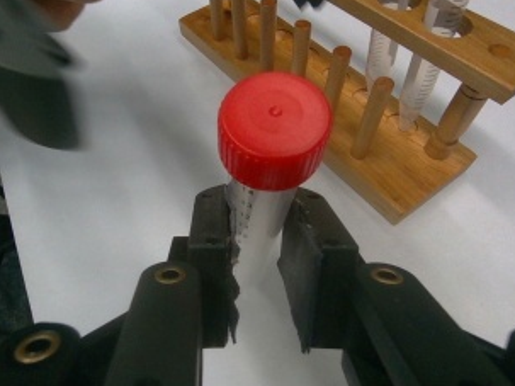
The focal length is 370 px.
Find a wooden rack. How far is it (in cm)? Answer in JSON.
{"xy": [396, 165], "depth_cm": 22.1}
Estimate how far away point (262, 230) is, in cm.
8.4
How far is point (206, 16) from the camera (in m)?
0.315
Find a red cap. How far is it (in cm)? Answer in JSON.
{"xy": [274, 111], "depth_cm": 5.4}
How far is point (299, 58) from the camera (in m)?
0.222
